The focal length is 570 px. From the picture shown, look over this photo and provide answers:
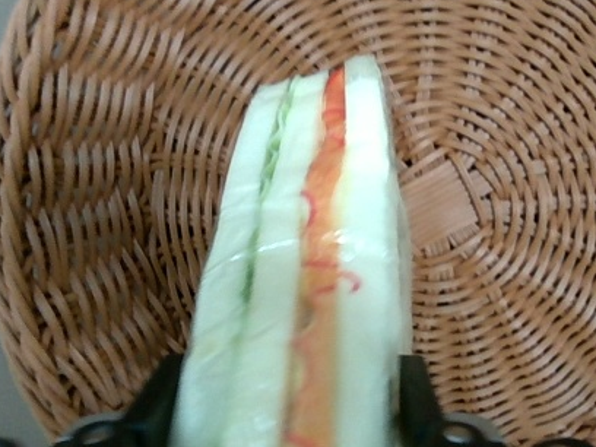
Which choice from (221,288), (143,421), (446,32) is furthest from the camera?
(446,32)

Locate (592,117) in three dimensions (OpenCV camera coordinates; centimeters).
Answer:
(11.2, -4.0, 20.5)

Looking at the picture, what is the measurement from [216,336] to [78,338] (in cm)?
7.6

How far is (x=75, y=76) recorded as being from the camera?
0.190 meters

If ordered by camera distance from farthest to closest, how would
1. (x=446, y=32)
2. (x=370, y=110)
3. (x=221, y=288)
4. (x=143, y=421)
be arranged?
(x=446, y=32) → (x=370, y=110) → (x=221, y=288) → (x=143, y=421)

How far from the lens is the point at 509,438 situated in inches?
8.74

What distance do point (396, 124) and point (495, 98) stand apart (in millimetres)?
39

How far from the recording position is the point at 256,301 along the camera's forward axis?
0.149 meters

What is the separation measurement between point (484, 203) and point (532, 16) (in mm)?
72

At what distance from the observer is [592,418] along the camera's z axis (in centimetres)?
21.8

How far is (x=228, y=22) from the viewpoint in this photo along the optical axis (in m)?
0.210

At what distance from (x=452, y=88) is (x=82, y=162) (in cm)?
13.6

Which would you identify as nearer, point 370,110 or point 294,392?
point 294,392

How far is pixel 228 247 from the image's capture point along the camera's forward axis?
0.532 ft

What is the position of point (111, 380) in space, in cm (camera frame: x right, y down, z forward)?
(-6.5, 5.5, 20.5)

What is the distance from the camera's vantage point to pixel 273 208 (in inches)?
6.40

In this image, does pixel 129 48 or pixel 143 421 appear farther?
pixel 129 48

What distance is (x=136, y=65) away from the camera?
20.3 cm

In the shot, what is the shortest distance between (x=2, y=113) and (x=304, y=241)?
0.342 feet

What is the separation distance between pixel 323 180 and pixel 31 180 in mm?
97

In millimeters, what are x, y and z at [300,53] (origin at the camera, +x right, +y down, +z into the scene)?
(1, -63, 209)

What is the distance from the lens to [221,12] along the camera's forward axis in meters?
0.209
